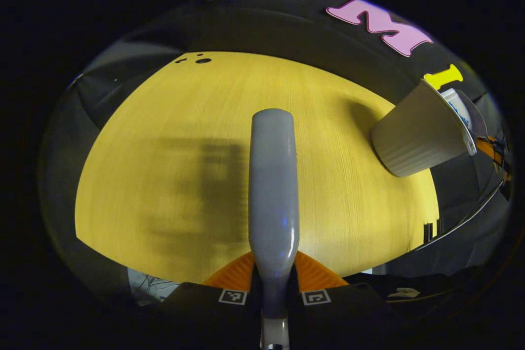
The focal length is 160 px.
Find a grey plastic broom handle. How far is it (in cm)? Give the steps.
Location: (274, 187)
Edges: (248, 232), (298, 231)
Size in the image = √((298 − 248)² + (232 − 231)²) = 50 px
True size ≈ 3.3 cm
Distance = focal length × true size ÷ size in the image = 160 × 3.3 ÷ 50 = 10.6 cm
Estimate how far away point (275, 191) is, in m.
0.10
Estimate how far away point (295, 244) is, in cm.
9.7
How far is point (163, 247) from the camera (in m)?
0.16
